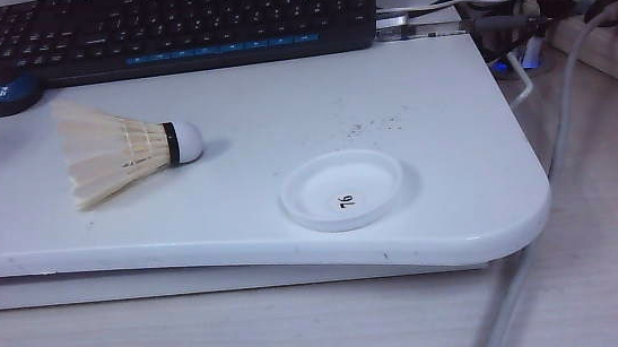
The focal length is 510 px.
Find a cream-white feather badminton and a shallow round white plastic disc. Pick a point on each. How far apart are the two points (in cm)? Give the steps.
Cream-white feather badminton: at (120, 149), depth ≈ 32.1 cm
Shallow round white plastic disc: at (344, 188), depth ≈ 29.4 cm
Offset in the image plane ≈ 14.0 cm
Depth offset = 32.1 − 29.4 = 2.7 cm
Distance = √(offset in the image plane² + depth offset²) = √(14.0² + 2.7²) = 14.3 cm
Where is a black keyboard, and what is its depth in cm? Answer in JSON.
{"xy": [165, 24], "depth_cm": 49.4}
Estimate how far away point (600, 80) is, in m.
0.45
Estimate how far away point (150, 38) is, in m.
0.48
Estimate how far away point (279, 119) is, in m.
0.38
